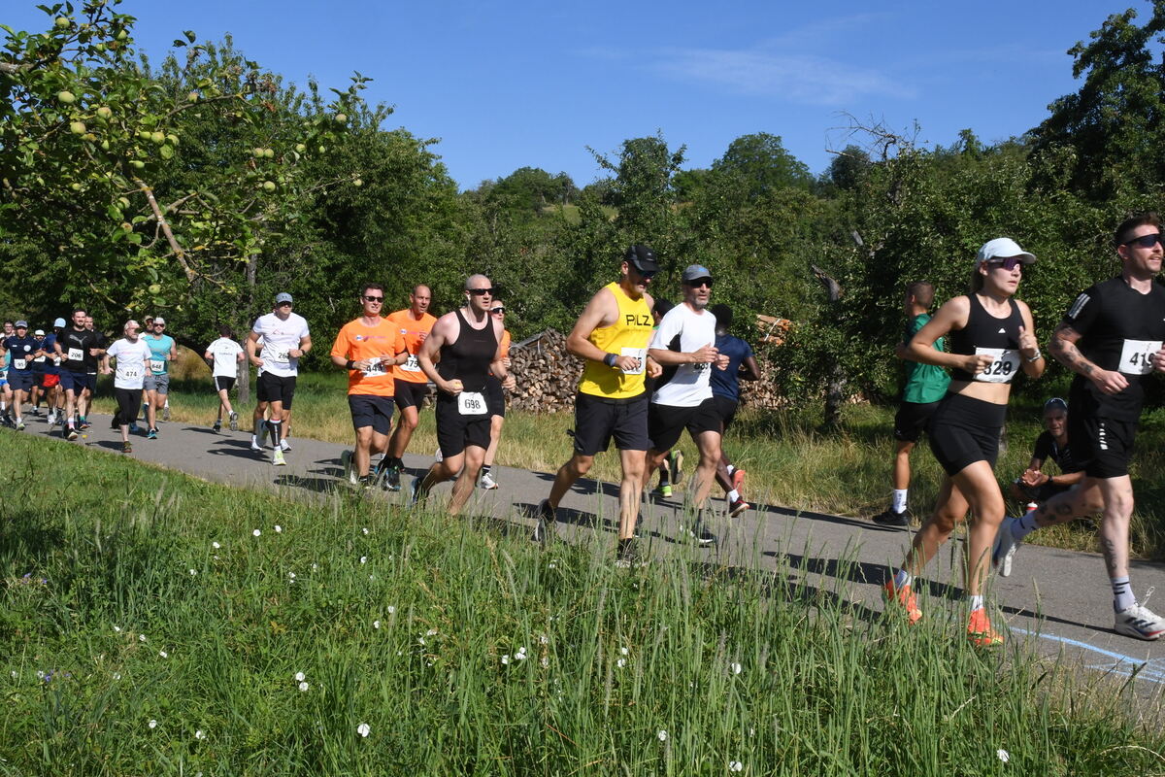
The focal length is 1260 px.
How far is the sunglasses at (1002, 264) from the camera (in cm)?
499.0
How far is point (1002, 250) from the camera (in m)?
4.947
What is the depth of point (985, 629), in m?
5.131
